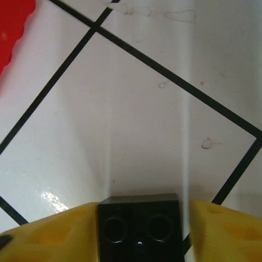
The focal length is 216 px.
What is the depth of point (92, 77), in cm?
10.9
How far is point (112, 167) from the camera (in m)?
0.102
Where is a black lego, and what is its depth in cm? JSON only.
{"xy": [138, 229], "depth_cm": 7.9}
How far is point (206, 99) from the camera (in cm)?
10.1
